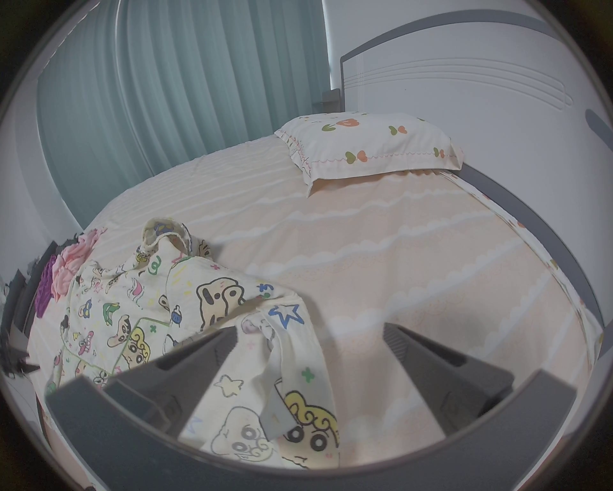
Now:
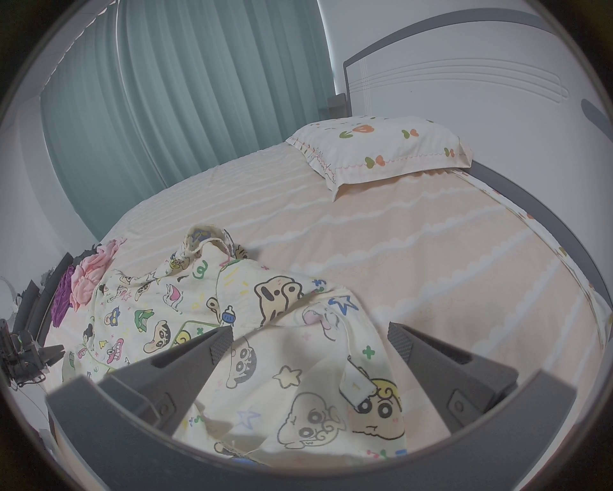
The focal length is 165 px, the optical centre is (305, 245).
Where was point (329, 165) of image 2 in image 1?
[306, 159]
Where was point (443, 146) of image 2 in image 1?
[432, 146]
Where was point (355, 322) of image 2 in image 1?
[295, 338]
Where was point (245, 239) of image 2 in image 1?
[212, 234]
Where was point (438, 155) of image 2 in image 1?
[426, 155]
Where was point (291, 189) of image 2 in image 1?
[267, 182]
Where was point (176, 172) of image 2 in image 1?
[164, 160]
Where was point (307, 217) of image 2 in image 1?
[277, 212]
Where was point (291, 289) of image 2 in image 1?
[232, 293]
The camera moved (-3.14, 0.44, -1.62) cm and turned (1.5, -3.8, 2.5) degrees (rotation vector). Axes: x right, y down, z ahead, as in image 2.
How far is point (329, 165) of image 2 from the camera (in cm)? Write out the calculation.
In image 1: (306, 159)
Lens distortion: too large to triangulate
Depth by eye ≈ 30.1 cm
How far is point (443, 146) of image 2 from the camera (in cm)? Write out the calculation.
In image 1: (432, 146)
Lens distortion: too large to triangulate
Depth by eye ≈ 28.5 cm
